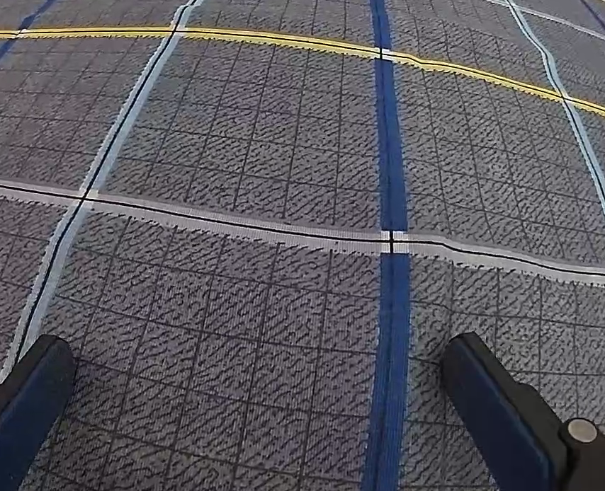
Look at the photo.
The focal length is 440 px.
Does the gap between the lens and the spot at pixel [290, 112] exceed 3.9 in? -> Yes
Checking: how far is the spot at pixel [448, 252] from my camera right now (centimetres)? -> 13.7 cm
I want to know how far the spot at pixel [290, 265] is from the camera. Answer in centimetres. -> 13.0 cm
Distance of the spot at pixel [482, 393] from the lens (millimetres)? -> 90 mm
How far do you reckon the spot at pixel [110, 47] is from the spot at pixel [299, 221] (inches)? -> 5.5 in
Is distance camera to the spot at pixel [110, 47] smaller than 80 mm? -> No
